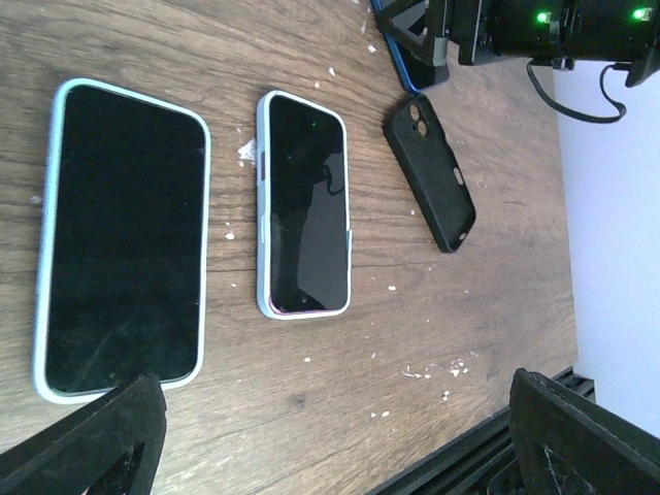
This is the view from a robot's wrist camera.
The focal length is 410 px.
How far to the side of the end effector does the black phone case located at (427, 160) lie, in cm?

9.0 centimetres to the right

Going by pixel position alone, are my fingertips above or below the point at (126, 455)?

above

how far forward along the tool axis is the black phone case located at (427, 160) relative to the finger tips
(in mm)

324 millimetres

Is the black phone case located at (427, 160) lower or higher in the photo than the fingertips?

higher

